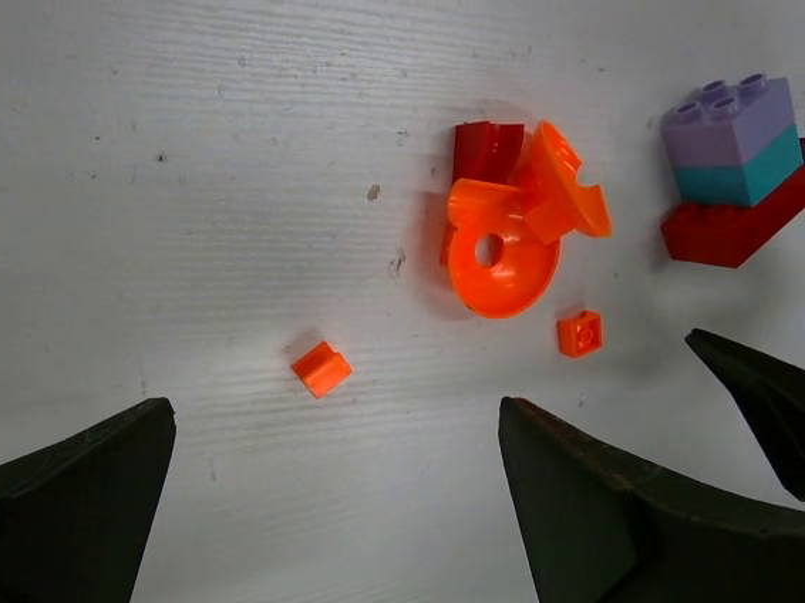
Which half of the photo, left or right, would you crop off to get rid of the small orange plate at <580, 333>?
right
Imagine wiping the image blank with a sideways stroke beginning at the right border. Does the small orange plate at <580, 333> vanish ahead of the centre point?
yes
